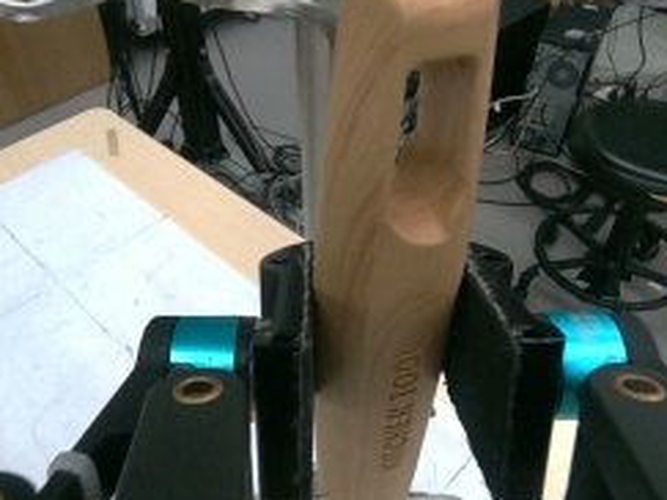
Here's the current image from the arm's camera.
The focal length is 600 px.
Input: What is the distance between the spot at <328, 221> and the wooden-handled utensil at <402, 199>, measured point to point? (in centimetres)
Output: ~1.1 cm
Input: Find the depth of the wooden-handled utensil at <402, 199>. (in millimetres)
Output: 85 mm or so.
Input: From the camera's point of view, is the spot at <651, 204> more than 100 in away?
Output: no
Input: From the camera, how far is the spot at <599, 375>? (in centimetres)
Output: That's 7.1 cm.
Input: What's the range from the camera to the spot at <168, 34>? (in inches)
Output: 59.0 in or so.
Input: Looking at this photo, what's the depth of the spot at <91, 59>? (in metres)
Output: The depth is 2.043 m.
